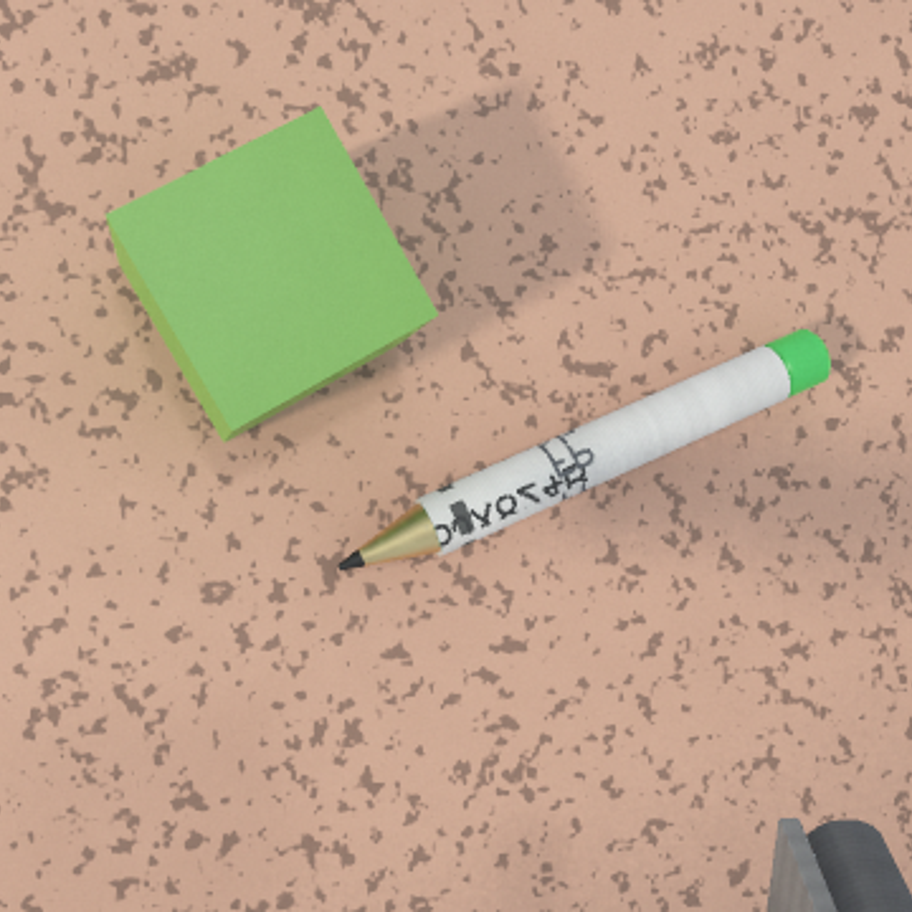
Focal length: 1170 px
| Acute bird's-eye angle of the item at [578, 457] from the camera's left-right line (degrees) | 23 |
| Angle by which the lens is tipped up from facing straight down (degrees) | 13 |
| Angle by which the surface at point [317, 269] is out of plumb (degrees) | 90 |
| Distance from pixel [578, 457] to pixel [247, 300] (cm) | 6.3 |
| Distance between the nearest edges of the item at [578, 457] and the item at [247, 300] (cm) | 2.3 |
